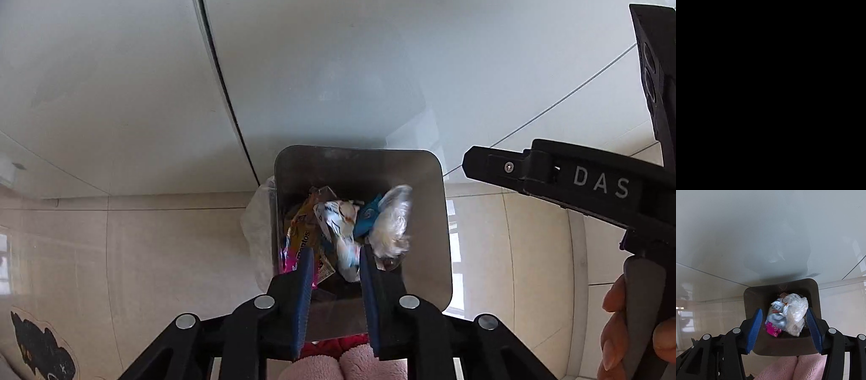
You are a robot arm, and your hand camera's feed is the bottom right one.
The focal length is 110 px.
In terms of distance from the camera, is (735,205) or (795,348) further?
(795,348)

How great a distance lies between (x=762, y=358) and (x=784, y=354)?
47.3cm

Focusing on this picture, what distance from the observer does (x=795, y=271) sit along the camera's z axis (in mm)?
265

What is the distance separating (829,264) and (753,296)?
0.226m

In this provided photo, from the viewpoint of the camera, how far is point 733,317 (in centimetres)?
70.7

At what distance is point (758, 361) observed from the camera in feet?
1.973

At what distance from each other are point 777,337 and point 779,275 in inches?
8.79

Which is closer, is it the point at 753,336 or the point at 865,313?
the point at 753,336

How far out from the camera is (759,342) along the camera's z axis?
291 millimetres

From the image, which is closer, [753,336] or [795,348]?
[753,336]

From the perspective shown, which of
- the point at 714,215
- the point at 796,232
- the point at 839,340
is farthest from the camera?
the point at 796,232

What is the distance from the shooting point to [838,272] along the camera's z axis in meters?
0.291

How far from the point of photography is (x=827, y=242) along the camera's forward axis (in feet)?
0.441

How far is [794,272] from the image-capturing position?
27.2cm

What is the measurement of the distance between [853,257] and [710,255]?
11.14 inches

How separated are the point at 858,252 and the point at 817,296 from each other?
147 millimetres

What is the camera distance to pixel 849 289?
1.509 feet

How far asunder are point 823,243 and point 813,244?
0.015 meters

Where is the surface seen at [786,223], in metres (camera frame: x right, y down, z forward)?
(0.015, -0.067, 0.100)

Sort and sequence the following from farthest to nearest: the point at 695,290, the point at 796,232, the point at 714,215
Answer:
the point at 695,290
the point at 796,232
the point at 714,215

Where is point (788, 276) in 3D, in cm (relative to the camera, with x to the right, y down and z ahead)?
(4.9, -2.5, 29.9)

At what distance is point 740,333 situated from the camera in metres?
0.077

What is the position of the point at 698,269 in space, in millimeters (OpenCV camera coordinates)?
(-155, -33, 186)
